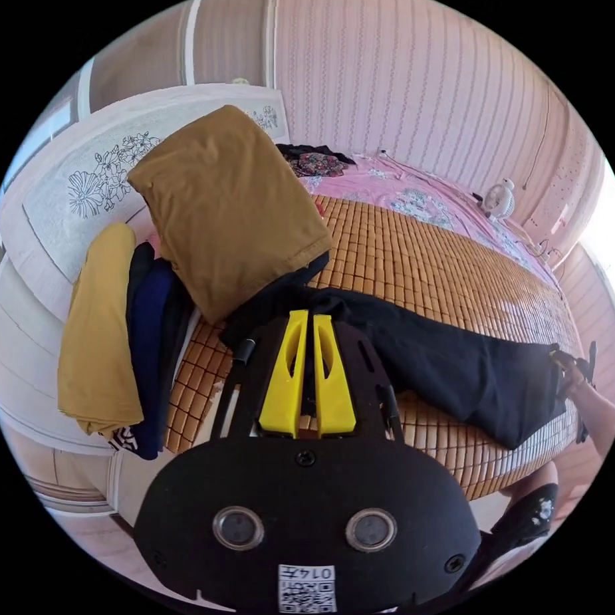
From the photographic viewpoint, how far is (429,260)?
0.47 m

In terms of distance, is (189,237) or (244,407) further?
(189,237)

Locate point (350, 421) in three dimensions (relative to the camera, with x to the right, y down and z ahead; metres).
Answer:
(0.015, 0.042, 0.060)

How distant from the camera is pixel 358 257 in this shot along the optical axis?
448 mm

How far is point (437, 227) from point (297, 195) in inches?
25.47

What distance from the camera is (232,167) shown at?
220mm

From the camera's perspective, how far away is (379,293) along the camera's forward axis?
0.39 metres

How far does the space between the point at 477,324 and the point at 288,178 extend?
1.739 feet

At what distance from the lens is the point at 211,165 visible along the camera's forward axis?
20.9 cm

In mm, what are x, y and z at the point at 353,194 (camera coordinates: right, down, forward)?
(189, -473, 686)

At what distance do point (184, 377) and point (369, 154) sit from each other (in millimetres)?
1873

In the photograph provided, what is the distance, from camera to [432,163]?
1.14 meters

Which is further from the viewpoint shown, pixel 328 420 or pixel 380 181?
pixel 380 181

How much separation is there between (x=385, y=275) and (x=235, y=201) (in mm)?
351

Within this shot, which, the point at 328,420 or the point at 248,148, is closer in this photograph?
the point at 328,420

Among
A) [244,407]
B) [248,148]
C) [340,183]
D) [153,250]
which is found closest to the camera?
[244,407]

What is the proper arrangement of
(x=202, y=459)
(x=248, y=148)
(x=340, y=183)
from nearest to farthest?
(x=202, y=459) → (x=248, y=148) → (x=340, y=183)

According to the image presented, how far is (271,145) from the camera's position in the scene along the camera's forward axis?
227 millimetres

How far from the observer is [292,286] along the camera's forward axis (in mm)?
322

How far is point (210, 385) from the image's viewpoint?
10.70 inches

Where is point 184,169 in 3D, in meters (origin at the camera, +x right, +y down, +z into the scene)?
(-0.184, -0.205, 0.196)

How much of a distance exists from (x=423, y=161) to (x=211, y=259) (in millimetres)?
1935

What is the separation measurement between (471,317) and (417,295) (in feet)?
0.56
